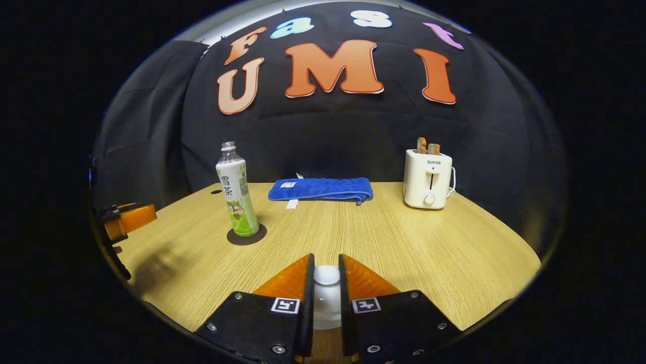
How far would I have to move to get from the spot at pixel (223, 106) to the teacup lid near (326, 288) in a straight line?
32.1 inches
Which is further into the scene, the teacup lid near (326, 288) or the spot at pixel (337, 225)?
the spot at pixel (337, 225)
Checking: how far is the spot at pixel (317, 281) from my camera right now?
4.1 inches
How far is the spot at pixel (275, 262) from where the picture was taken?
9.2 inches
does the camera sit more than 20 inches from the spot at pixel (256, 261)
no
